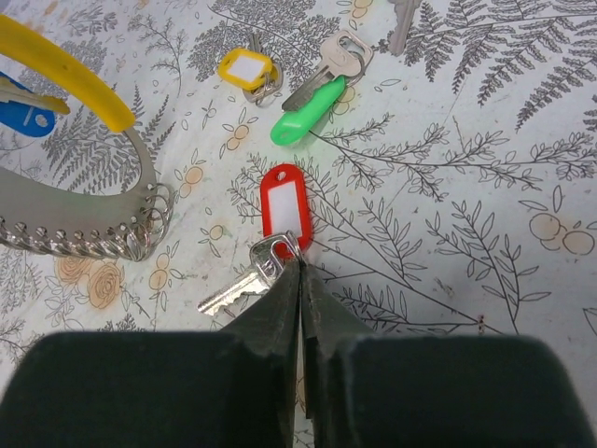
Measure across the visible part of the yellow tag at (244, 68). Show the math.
Real size: about 2.2 cm
Endpoints: (237, 85), (253, 52)
Apparent size = sqrt((253 - 237)^2 + (85 - 52)^2) = 37 px
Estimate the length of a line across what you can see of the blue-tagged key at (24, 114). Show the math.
Real size: about 2.0 cm
Endpoints: (16, 131), (34, 93)
Apparent size = sqrt((34 - 16)^2 + (131 - 93)^2) = 42 px
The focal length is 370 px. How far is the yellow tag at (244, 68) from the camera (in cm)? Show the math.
Distance from the camera = focal length * real size / apparent size = 370 * 2.2 / 37 = 22.0 cm
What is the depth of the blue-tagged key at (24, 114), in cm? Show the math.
Distance from the camera = focal length * real size / apparent size = 370 * 2.0 / 42 = 17.6 cm
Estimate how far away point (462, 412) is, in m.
0.03
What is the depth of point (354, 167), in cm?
16.1
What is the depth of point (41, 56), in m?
0.16
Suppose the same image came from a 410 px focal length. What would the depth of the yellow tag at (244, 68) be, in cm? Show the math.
Distance from the camera = focal length * real size / apparent size = 410 * 2.2 / 37 = 24.4 cm
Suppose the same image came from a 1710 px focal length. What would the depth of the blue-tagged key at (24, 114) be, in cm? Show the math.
Distance from the camera = focal length * real size / apparent size = 1710 * 2.0 / 42 = 81.4 cm
